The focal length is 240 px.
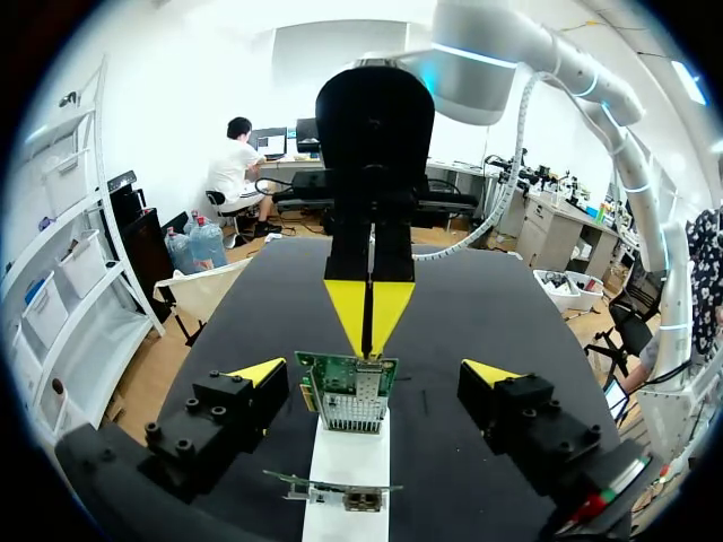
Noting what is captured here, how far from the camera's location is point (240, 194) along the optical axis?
1.797 m

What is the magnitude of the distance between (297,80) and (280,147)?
0.907 metres

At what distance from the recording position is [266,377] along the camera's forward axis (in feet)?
0.270

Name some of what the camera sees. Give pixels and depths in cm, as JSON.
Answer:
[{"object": "end card", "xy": [340, 398], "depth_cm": 16.7}, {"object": "metal housing", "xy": [364, 390], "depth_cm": 16.0}]

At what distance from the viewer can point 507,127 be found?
2.126m

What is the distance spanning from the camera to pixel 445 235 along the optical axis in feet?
8.208

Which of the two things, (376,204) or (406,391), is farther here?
(406,391)

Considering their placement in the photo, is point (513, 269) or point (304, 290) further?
point (513, 269)

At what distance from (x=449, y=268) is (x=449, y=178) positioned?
2263 millimetres

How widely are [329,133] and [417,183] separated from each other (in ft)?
0.216

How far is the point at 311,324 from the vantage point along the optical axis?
1.167 ft

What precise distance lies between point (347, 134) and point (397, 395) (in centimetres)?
27.7

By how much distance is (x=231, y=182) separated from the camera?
1.696 m

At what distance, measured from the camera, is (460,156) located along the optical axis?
2.419m

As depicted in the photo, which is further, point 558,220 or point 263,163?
point 263,163

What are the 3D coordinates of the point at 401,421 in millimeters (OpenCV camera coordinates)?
(34, 169, 238)

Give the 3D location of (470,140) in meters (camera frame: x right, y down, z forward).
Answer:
(1.159, -1.604, 2.306)

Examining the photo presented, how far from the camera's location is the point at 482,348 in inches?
13.03
